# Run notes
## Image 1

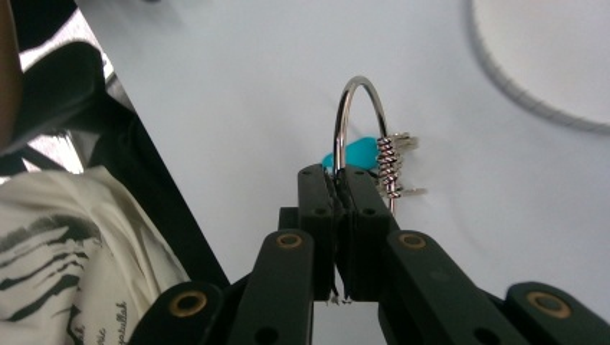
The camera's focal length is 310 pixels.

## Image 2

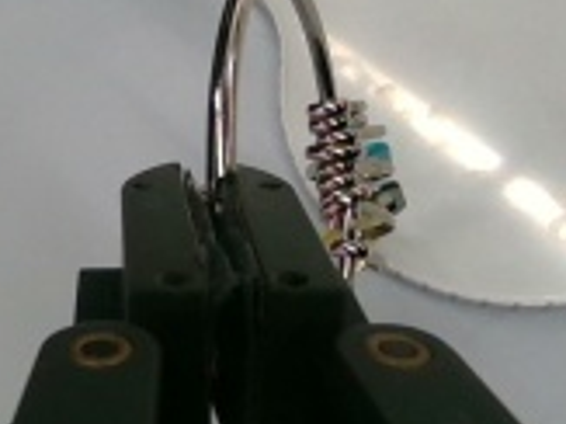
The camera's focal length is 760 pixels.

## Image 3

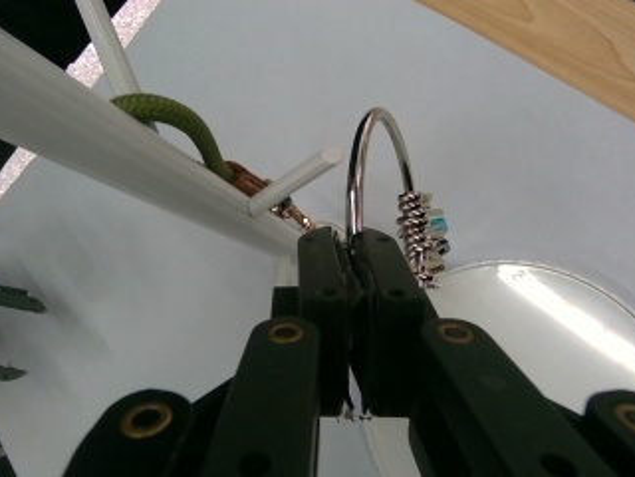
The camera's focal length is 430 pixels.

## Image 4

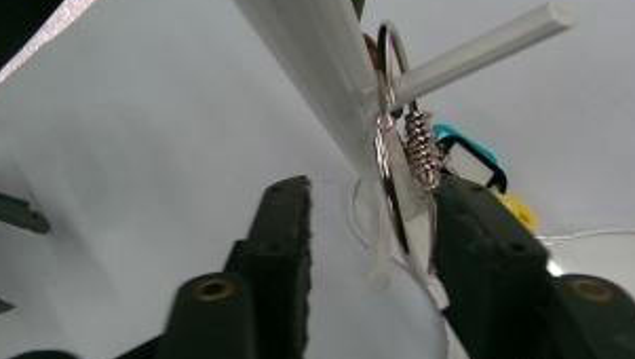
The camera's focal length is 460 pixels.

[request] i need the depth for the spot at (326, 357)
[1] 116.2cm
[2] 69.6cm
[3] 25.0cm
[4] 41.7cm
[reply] 3
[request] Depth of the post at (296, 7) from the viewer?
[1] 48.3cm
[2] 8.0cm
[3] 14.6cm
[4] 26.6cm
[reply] 2
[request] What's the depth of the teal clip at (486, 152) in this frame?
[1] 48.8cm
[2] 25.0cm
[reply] 2
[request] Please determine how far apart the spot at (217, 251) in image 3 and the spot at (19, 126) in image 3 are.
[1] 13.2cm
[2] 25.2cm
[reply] 2
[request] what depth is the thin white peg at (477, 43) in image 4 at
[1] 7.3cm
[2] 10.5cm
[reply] 2
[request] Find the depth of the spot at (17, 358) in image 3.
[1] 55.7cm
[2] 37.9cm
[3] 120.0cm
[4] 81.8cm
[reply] 2
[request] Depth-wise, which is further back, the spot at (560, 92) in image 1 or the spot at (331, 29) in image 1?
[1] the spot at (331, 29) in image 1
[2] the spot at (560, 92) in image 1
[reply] 1
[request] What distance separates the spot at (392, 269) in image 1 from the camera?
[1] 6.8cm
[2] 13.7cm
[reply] 1
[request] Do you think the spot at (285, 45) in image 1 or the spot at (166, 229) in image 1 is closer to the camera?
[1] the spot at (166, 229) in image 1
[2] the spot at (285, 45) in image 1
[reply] 2
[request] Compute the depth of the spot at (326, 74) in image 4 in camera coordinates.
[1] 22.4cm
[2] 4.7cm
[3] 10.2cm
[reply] 3
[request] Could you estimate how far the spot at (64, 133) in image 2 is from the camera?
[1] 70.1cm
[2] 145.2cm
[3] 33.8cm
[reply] 3
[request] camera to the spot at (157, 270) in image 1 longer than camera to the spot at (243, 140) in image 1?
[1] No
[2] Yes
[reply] 2
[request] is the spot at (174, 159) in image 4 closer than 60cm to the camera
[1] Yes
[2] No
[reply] 1
